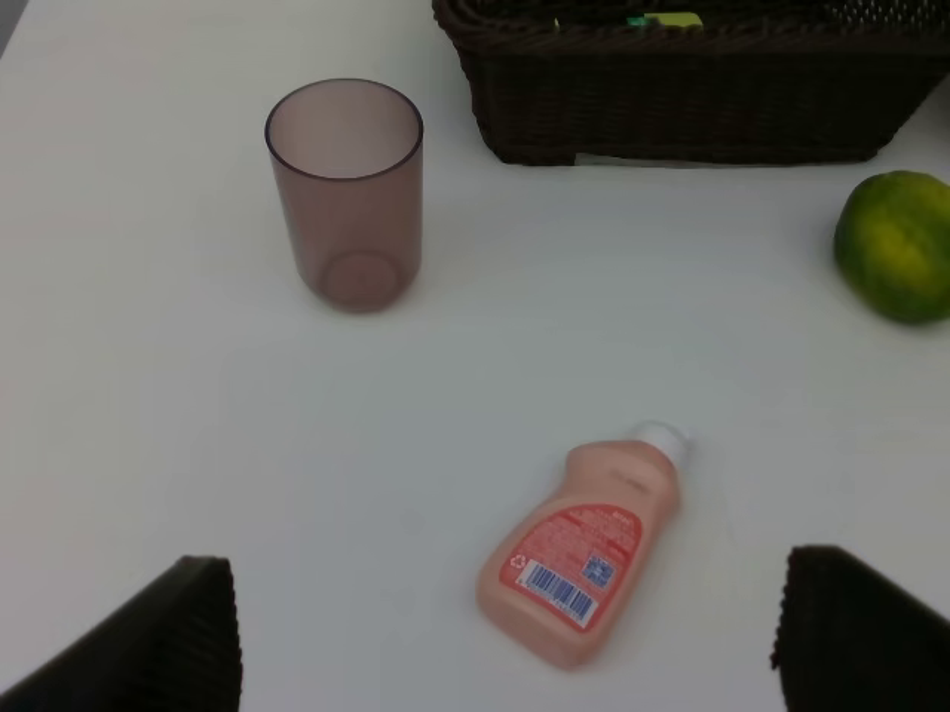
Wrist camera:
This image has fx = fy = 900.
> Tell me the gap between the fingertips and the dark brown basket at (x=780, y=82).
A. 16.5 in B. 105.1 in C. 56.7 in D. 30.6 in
A.
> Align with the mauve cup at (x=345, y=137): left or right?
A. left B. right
A.
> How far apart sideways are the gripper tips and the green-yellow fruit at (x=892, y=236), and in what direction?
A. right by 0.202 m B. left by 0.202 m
A.
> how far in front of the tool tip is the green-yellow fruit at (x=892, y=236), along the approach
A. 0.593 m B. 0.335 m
B.
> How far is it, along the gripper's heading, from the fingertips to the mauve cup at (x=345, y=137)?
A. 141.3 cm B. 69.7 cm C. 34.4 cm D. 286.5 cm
C.
